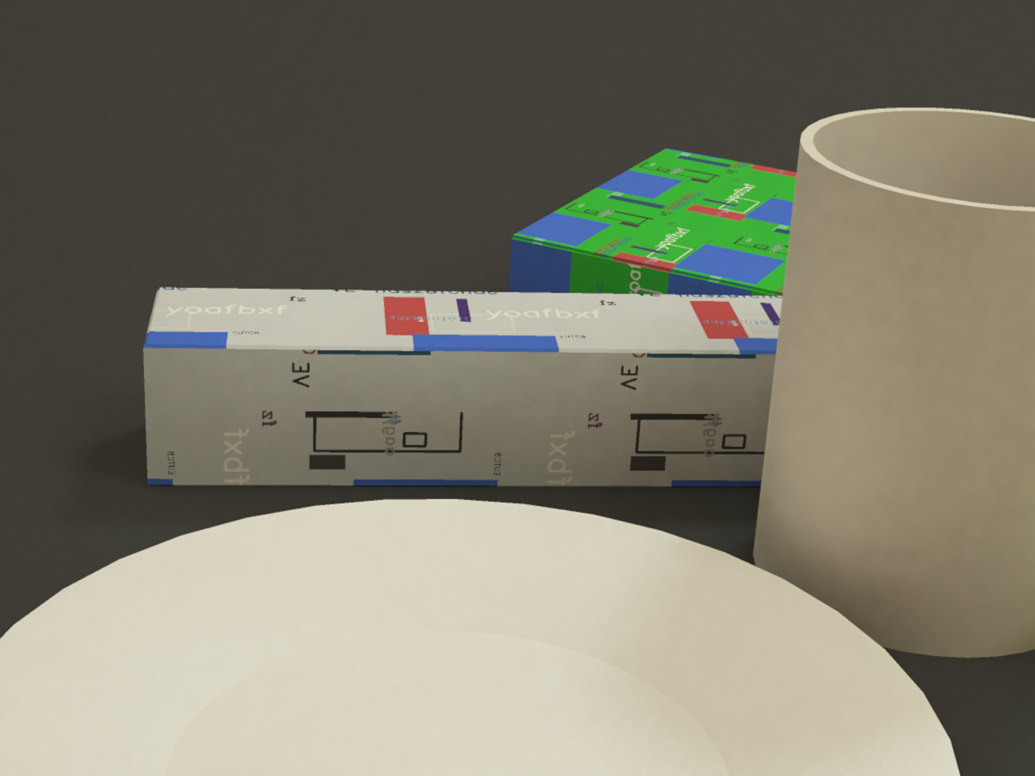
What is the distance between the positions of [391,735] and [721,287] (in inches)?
9.59

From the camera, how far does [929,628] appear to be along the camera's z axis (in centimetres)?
44.0

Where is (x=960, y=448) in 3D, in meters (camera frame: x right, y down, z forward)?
(0.101, 0.014, 0.421)

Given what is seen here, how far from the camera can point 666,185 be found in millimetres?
685

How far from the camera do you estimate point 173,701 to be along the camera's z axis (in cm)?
39.8

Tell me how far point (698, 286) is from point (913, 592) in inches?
7.17

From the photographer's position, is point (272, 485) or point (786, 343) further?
point (272, 485)

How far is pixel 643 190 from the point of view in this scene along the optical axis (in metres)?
0.68

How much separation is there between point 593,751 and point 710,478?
5.59 inches

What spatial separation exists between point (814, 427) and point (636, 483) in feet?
0.28

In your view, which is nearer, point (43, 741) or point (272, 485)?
point (43, 741)

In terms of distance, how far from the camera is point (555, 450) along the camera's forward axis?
1.676 ft

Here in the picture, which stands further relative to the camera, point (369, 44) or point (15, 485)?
point (369, 44)

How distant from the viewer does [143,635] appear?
0.41 metres

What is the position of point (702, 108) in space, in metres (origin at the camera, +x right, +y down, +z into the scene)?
(0.091, -0.138, 0.910)

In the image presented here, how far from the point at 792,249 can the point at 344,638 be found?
14.1 cm

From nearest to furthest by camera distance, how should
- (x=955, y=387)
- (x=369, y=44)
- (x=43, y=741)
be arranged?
(x=43, y=741) < (x=955, y=387) < (x=369, y=44)

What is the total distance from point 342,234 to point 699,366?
23.9 cm

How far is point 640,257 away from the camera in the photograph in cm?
60.9

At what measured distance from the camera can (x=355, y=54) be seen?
38.45 inches

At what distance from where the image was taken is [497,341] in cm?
50.2

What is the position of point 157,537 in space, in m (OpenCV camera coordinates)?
(-0.093, 0.039, 0.478)

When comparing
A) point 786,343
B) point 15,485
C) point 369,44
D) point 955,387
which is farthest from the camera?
point 369,44
